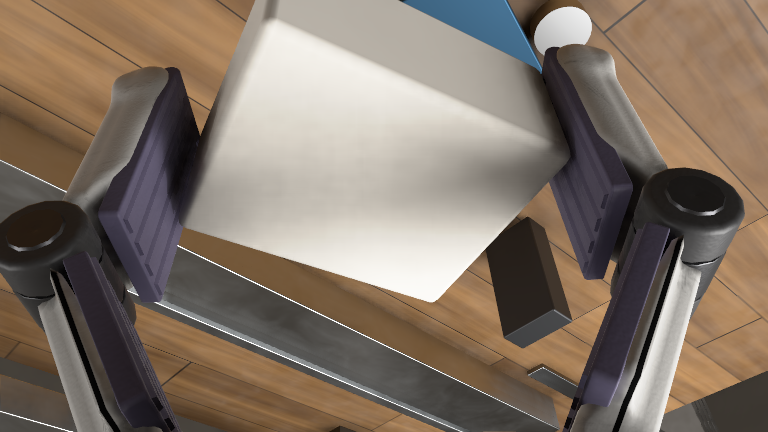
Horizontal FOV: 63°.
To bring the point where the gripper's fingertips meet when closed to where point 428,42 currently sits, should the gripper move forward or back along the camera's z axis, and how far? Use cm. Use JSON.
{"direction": "back", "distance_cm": 1.9}

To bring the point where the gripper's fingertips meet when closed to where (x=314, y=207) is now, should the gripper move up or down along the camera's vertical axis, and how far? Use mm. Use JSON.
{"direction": "down", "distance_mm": 18}

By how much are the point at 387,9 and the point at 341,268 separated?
0.05m

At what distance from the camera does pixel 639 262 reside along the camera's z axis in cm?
9.0

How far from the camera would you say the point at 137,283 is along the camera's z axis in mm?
113

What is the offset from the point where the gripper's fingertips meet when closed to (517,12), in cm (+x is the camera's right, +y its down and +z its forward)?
(10.8, -13.8, 35.4)

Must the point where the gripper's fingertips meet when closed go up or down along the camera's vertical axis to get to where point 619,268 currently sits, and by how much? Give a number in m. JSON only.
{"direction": "down", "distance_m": 0.029}

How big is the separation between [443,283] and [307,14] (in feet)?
0.22

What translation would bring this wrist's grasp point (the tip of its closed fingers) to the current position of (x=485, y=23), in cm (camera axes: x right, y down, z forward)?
(8.0, -12.4, 33.6)

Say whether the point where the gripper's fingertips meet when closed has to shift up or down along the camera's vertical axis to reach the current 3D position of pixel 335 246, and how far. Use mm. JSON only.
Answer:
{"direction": "down", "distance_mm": 26}

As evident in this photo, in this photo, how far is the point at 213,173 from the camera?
4.48 inches

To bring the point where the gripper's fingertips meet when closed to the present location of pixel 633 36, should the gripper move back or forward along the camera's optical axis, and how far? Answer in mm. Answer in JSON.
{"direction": "forward", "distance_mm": 373}

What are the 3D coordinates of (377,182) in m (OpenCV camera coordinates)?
(-0.001, -0.006, 0.117)

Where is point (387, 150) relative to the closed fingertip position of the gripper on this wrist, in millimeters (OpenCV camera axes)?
(4, 8, -23)

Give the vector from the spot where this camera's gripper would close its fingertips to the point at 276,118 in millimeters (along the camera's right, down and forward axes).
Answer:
(-14, 3, -29)

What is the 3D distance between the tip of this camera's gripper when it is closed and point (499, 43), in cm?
38.0

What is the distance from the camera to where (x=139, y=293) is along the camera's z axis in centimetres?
11.5

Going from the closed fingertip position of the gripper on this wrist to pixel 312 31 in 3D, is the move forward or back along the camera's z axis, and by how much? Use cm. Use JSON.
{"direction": "back", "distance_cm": 3.7}

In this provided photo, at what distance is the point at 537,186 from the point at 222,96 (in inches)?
2.43

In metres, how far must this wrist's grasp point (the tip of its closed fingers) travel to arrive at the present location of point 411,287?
0.04
